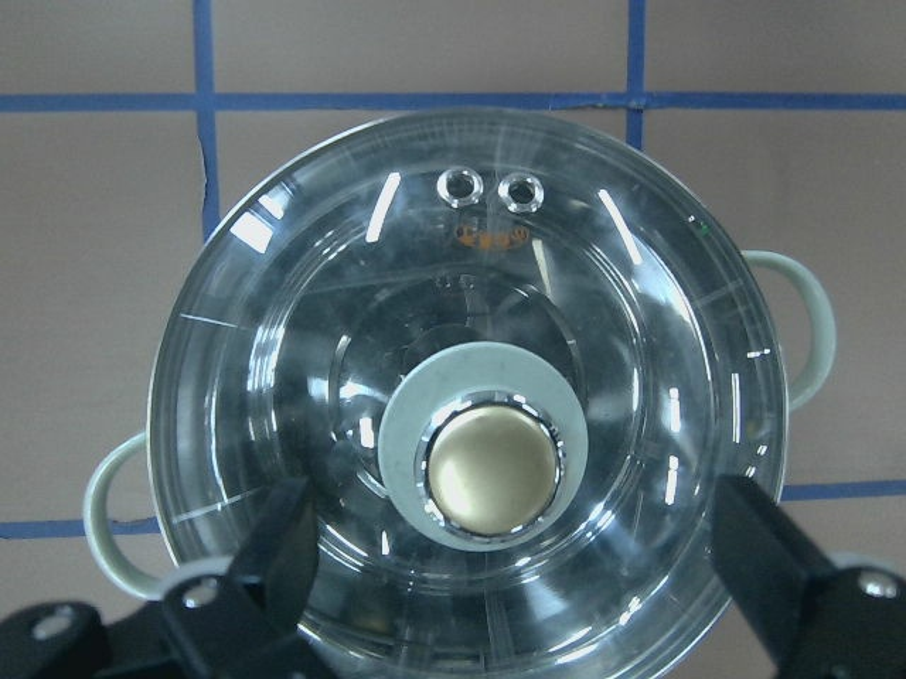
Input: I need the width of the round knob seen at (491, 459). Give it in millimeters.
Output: roughly 37 millimeters
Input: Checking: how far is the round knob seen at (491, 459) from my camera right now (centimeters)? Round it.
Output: roughly 19 centimeters
